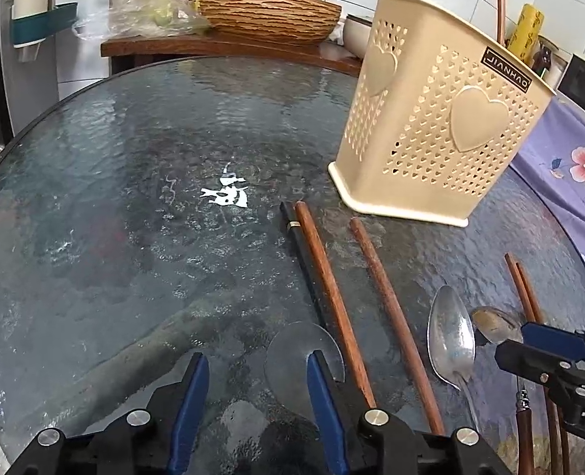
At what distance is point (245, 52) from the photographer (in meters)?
0.629

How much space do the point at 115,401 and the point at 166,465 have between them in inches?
2.55

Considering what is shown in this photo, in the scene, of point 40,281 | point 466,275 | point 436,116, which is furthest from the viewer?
point 466,275

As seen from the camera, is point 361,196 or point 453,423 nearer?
point 453,423

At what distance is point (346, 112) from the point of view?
1.286 feet

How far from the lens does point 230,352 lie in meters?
0.131

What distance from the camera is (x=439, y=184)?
22.1cm

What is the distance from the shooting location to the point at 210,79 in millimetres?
382

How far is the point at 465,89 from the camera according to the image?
15.8cm

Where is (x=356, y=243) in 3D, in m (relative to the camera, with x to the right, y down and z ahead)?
(0.042, 0.004, 0.204)

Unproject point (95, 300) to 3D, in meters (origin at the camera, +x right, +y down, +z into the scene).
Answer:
(-0.096, 0.029, 0.129)

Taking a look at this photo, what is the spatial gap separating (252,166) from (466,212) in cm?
19.1

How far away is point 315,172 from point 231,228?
0.332ft

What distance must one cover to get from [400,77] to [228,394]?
0.189m

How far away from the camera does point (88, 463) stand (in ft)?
0.163

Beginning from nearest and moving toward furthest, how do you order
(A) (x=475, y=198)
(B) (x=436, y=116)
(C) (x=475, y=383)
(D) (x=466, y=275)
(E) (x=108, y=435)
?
(E) (x=108, y=435), (C) (x=475, y=383), (B) (x=436, y=116), (D) (x=466, y=275), (A) (x=475, y=198)

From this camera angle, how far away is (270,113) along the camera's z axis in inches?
12.86

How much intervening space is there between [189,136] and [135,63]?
57.8cm

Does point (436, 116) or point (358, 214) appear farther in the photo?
point (358, 214)

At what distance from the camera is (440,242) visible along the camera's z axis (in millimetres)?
234

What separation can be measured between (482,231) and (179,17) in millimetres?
783

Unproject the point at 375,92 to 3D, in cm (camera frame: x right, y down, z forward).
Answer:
(5.6, -9.6, 18.5)
